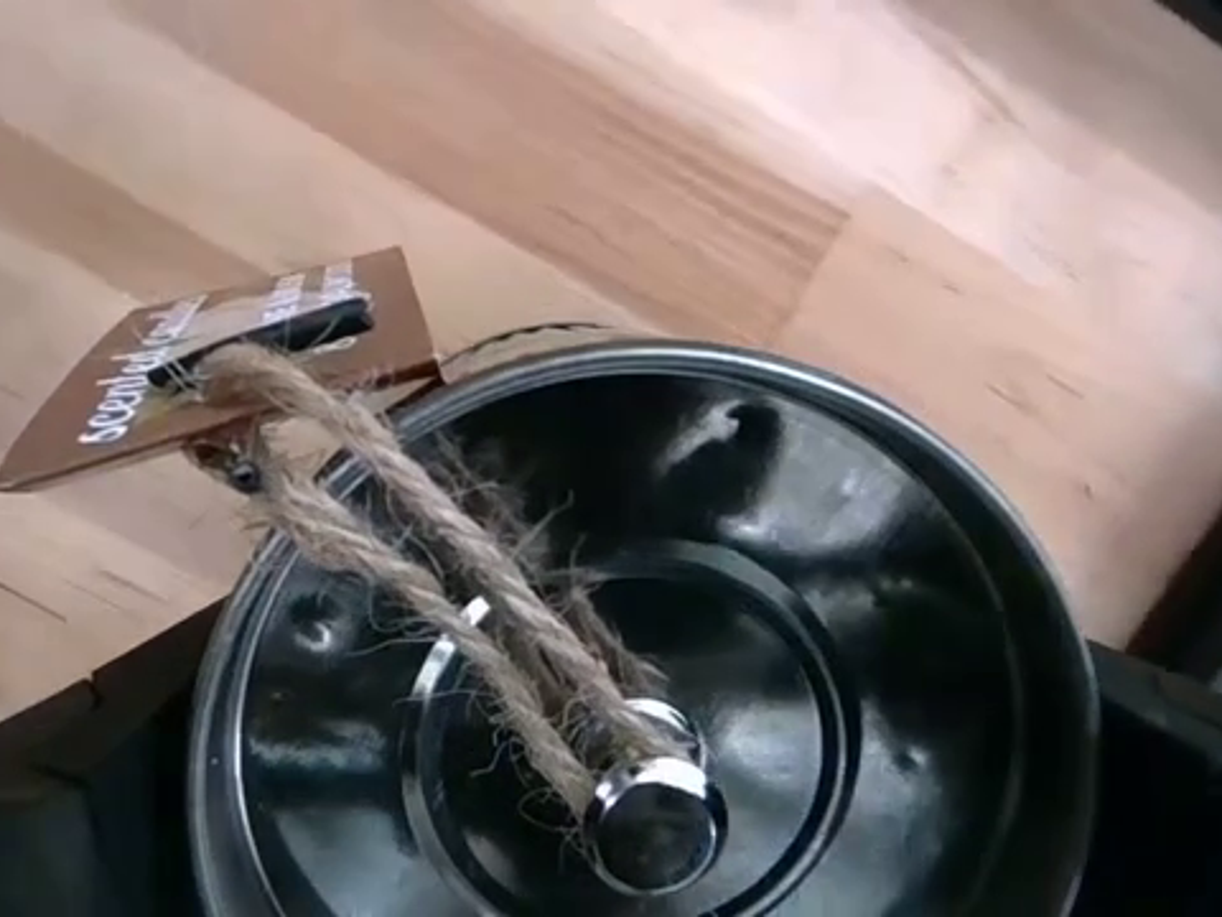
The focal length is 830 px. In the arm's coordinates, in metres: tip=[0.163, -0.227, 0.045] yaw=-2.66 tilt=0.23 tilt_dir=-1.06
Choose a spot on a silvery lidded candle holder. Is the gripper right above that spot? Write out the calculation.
Silvery lidded candle holder: pixel (721, 561)
Where the gripper would land: (609, 605)
Offset right in the picture ~ 0.008 m
Offset up in the picture ~ 0.014 m
Picture right, in the arm's axes = (cos(yaw), sin(yaw)) = (cos(-2.66), sin(-2.66)) = (-0.886, -0.463)
Picture up, in the arm's axes = (-sin(yaw), cos(yaw)) = (0.463, -0.886)
Move = offset right * picture right + offset up * picture up = 0.008 * (-0.886, -0.463) + 0.014 * (0.463, -0.886) = (-0.001, -0.016) m
Target = tip + move = (0.163, -0.227) + (-0.001, -0.016) = (0.162, -0.243) m
Length of the move = sqrt((-0.001)**2 + (-0.016)**2) = 0.016 m
Lined up (within 0.02 m)? 0.016 < 0.02, so yes
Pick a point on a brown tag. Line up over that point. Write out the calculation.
Brown tag: pixel (164, 416)
Where the gripper would land: (609, 605)
Offset right in the picture ~ -0.046 m
Offset up in the picture ~ 0.026 m
Picture right, in the arm's axes = (cos(yaw), sin(yaw)) = (cos(-2.66), sin(-2.66)) = (-0.886, -0.463)
Picture up, in the arm's axes = (-sin(yaw), cos(yaw)) = (0.463, -0.886)
Move = offset right * picture right + offset up * picture up = -0.046 * (-0.886, -0.463) + 0.026 * (0.463, -0.886) = (0.053, -0.002) m
Target = tip + move = (0.163, -0.227) + (0.053, -0.002) = (0.216, -0.229) m
Length of the move = sqrt(0.053**2 + (-0.002)**2) = 0.053 m
Already lined up (within 0.02 m)? 0.053 >= 0.02, so no
